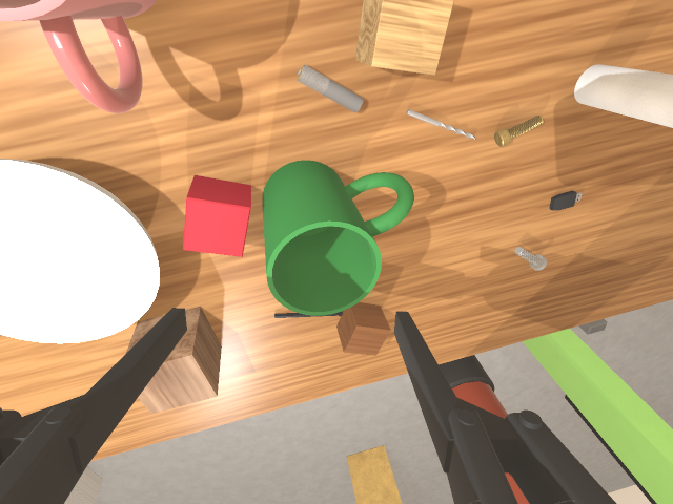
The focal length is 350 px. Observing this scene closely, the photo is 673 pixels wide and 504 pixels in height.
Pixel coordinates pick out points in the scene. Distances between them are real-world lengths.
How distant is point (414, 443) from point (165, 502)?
1544 mm

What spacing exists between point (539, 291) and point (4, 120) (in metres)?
0.47

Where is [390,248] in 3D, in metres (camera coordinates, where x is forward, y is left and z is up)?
(0.318, -0.049, 0.003)

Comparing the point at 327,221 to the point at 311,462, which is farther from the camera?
the point at 311,462

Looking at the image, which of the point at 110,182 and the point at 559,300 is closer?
the point at 110,182

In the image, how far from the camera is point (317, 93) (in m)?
0.23

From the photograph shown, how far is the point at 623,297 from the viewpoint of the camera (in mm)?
429

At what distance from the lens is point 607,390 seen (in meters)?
1.30

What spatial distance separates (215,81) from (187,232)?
0.10 metres

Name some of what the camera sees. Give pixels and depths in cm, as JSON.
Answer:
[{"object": "cube", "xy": [183, 365], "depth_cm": 27.1}, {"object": "block", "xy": [217, 216], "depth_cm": 22.7}, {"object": "bowl", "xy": [69, 257], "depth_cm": 25.9}, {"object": "mug", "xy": [324, 253], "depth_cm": 26.5}, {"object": "battery", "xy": [329, 88], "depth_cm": 22.5}, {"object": "hex key", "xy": [297, 315], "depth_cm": 33.5}]

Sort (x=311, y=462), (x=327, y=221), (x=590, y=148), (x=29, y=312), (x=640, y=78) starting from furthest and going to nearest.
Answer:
1. (x=311, y=462)
2. (x=590, y=148)
3. (x=29, y=312)
4. (x=640, y=78)
5. (x=327, y=221)

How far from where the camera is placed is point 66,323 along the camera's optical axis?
261 millimetres

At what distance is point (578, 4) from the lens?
0.24 m

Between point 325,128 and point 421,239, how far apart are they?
0.438 ft

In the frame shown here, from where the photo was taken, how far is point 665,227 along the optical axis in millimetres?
375

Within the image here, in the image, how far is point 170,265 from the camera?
11.17 inches

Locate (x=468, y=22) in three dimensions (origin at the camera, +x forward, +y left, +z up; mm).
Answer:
(230, -85, 149)

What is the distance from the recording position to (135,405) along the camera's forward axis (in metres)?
0.36
